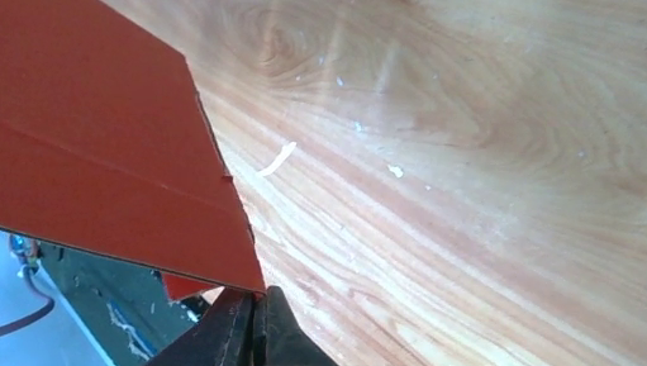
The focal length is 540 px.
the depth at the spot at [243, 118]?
Somewhere near 0.285 metres.
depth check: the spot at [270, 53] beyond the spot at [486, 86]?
Yep.
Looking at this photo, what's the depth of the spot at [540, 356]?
0.195 metres from the camera.
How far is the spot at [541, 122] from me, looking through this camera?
Its depth is about 0.185 metres.
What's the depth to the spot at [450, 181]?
Maybe 0.210 metres.
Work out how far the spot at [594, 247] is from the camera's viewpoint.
It's about 0.179 metres away.
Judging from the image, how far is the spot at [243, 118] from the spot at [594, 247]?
My estimate is 0.175 metres.
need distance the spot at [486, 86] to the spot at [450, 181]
About 0.037 metres apart.
